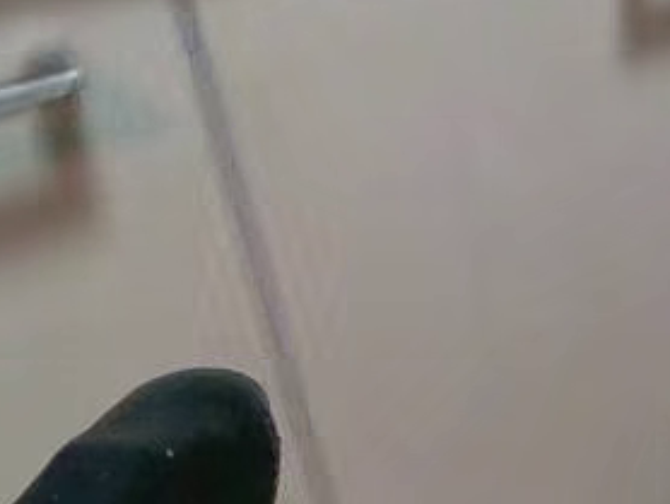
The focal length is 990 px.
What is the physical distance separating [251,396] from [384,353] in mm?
373

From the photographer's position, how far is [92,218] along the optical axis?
386 mm

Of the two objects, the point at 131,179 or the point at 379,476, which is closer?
the point at 131,179

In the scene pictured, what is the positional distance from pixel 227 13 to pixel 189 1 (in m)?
0.01

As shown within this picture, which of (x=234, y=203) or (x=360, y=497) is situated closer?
(x=234, y=203)

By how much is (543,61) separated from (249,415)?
352 millimetres

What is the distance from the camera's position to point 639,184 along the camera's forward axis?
472 mm

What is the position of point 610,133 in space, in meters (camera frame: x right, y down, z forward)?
(0.129, -0.055, 0.451)

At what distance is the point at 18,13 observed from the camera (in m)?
0.34

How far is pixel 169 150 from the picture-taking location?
0.38 m

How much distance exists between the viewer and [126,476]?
0.247 ft

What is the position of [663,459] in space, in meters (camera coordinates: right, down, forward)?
(0.211, 0.134, 0.604)

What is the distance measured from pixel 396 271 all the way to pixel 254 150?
3.60 inches

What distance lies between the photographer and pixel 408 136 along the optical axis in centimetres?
41.6

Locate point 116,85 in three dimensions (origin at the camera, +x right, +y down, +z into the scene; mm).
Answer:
(-74, -57, 365)

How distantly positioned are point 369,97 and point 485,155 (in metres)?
0.06

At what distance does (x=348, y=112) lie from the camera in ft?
1.32

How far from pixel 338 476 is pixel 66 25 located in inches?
10.08

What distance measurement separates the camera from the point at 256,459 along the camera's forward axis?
97mm

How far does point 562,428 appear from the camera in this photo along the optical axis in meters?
0.55

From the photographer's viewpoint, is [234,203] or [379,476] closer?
[234,203]
